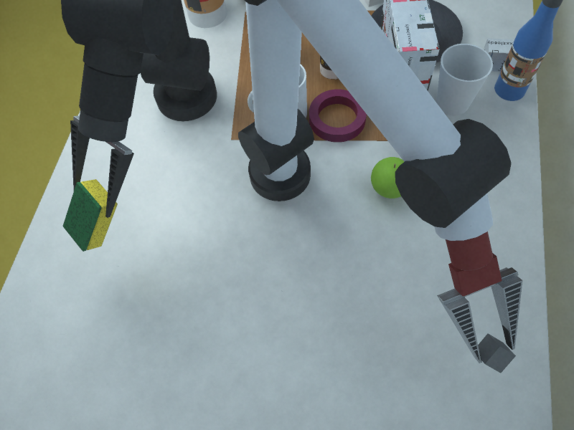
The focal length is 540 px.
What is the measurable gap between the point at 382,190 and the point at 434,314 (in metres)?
0.23

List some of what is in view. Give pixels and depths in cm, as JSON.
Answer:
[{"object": "sponge", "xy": [88, 215], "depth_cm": 77.0}, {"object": "cup", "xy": [463, 68], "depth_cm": 102.0}, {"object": "block", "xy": [495, 353], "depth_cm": 69.4}]

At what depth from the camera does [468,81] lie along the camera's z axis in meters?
0.94

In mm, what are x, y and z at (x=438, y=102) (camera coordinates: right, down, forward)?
(294, -220, 1043)

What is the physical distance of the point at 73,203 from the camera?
78.7 cm

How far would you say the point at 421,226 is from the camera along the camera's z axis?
936 mm

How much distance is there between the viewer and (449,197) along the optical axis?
55.8 centimetres

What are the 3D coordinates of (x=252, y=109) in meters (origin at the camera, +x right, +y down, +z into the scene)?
(-0.065, -0.201, 1.015)

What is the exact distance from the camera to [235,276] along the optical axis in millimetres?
910

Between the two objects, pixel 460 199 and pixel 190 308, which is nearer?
pixel 460 199

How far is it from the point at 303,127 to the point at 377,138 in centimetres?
21.9

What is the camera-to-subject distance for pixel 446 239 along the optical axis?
622 mm

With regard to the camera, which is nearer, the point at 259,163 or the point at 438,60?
the point at 259,163

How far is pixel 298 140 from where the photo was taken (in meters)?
0.87

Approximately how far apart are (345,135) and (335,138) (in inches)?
0.79

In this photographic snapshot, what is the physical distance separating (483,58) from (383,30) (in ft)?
0.63

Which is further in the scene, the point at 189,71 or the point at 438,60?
the point at 438,60

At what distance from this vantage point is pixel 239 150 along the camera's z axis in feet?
3.38
